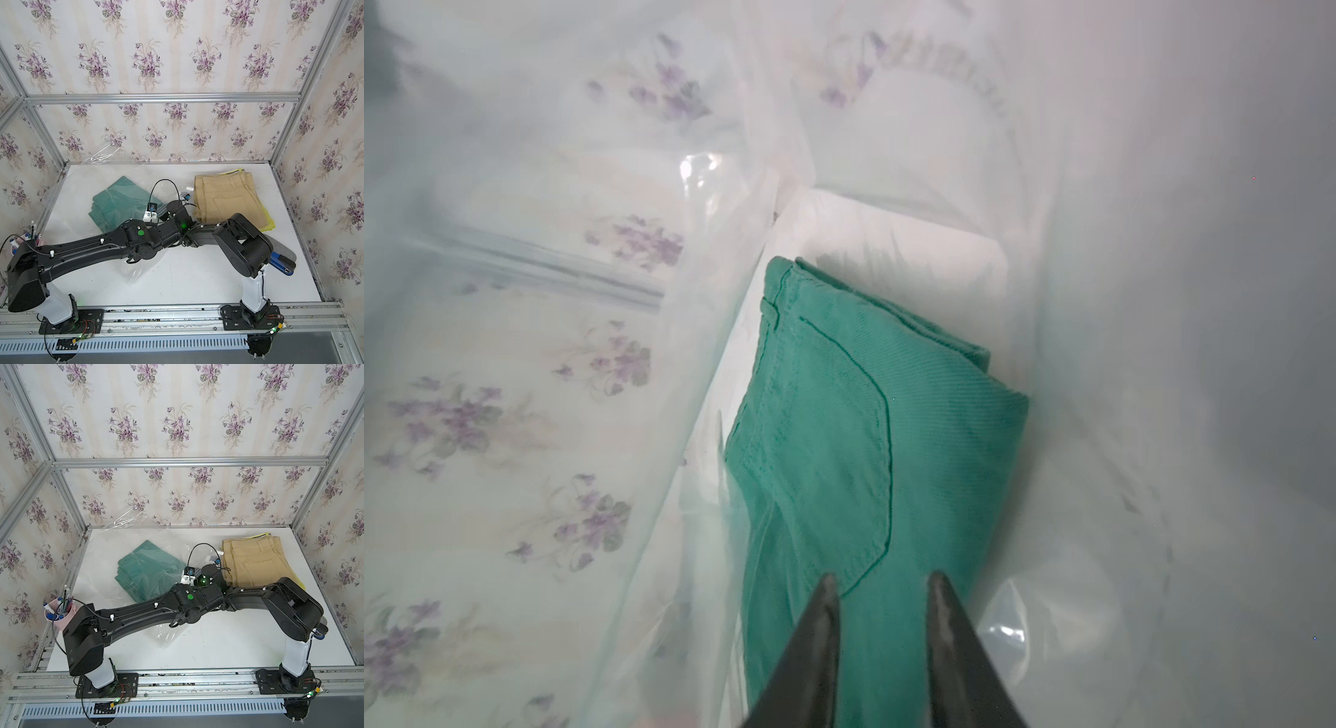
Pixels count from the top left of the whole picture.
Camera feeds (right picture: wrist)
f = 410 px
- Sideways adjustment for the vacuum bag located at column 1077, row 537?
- right by 67 mm
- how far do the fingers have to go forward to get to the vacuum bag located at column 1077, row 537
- around 36 mm
